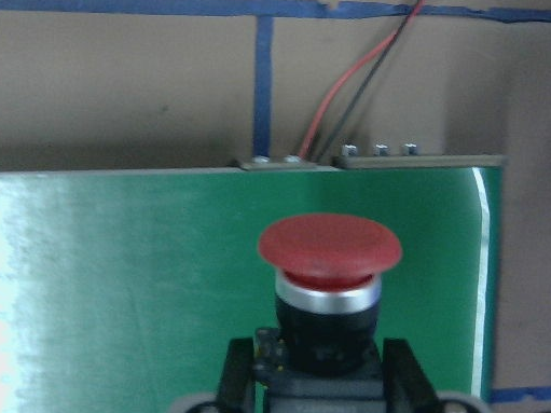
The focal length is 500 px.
What is the distance between the camera and the red button at (325, 251), in millimetres? 139 millimetres
Before I do anything, I need to know how wide the red button at (325, 251) is. Use millimetres. 41 millimetres
